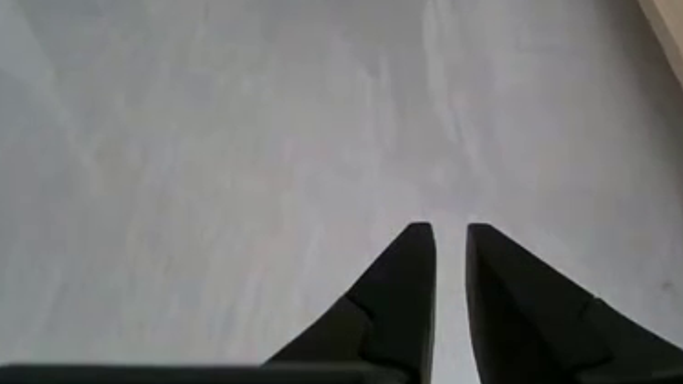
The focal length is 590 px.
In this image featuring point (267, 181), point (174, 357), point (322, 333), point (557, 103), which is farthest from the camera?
point (557, 103)

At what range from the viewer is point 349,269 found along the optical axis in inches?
11.28

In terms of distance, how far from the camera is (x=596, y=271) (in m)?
0.284

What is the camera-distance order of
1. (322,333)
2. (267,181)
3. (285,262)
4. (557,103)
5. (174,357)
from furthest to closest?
1. (557,103)
2. (267,181)
3. (285,262)
4. (174,357)
5. (322,333)

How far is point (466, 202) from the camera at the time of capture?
12.16 inches

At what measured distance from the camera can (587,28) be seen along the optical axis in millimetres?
394

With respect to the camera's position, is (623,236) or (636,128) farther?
(636,128)

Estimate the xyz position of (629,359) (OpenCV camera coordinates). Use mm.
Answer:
(29, 17, 59)

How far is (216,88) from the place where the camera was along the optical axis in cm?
35.8

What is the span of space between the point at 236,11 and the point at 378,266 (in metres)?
0.349

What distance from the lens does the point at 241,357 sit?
0.263 meters

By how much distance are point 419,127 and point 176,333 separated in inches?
6.63

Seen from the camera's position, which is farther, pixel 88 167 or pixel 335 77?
pixel 335 77

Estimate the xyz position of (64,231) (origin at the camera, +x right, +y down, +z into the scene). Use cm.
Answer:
(-13.2, 1.8, 30.0)

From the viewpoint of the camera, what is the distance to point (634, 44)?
1.260 ft

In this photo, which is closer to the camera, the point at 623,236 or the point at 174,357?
the point at 174,357

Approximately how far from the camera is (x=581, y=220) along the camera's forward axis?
0.989 feet

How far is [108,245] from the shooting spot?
0.295 m

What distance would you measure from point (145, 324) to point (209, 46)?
185mm

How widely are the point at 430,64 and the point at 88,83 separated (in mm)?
207

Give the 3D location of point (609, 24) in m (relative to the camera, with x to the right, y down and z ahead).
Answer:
(0.190, -0.118, 0.396)

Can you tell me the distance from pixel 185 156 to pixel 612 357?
11.52 inches

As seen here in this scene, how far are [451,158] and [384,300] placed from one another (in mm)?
260
